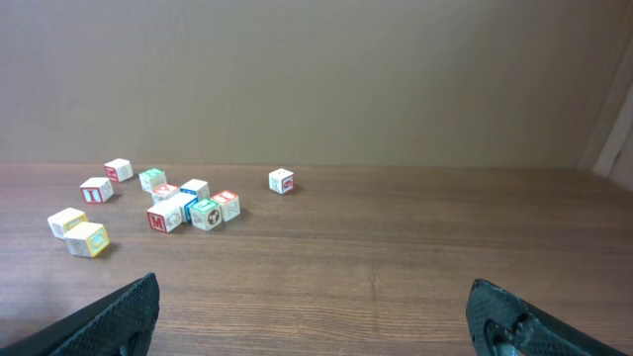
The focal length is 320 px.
- Judging by the photo, are the gripper fingertips left of the pale wooden cube seen at (66, 219) or right of it? Format: JSON
- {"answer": "right"}
- gripper needs to avoid the yellow-sided cube seen at (86, 238) — move left or right? Format: JSON
- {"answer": "right"}
- in the photo, which way should the gripper shift sideways to get out of the way of the green-sided wooden cube seen at (205, 209)? Format: JSON
- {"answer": "right"}
- Would going 10 cm forward leave the gripper's fingertips short of the green-sided wooden cube seen at (205, 209)? Format: JSON
- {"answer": true}
